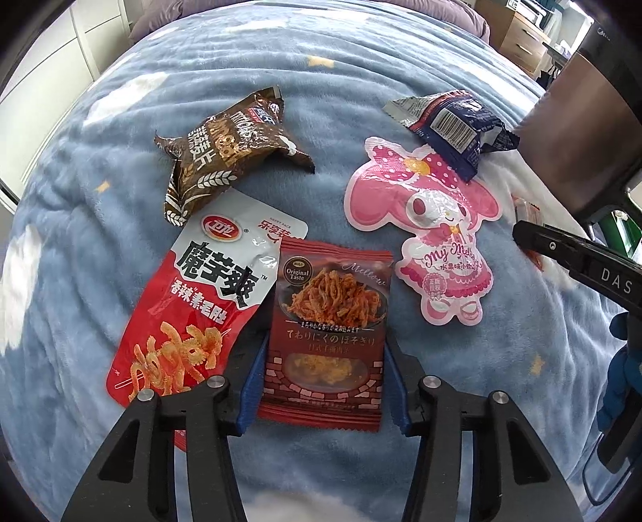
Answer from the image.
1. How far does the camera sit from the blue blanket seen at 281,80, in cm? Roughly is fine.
16 cm
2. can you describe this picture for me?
a black gripper with blue pads reaches over several snack packets and a pink cartoon character item lying on a blue blanket.
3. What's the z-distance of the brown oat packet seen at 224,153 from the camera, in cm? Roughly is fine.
11 cm
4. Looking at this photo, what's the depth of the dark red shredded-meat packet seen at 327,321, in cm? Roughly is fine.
10 cm
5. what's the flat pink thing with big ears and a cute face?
it's a pink cartoon character item, with a shaped outline and a bow at the neck.
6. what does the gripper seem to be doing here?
it looks like it's picking up a dark red snack packet from a blanket.
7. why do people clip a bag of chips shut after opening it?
it keeps air and moisture out so the chips stay crisp longer.
